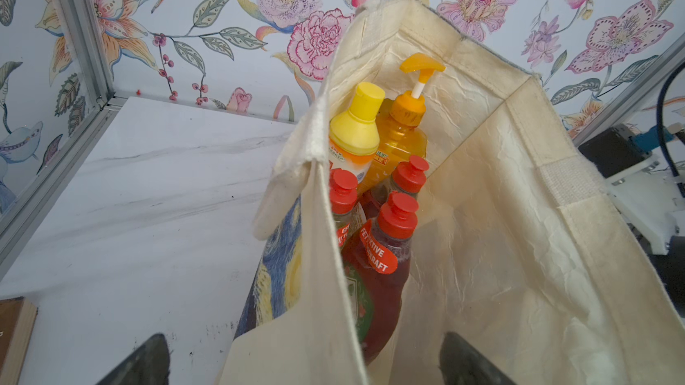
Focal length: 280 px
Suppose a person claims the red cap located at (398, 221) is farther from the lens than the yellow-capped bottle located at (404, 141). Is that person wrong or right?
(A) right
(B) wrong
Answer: B
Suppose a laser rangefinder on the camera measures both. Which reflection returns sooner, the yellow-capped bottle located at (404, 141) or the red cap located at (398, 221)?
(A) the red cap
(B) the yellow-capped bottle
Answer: A
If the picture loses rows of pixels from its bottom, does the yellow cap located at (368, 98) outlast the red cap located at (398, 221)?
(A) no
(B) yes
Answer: B
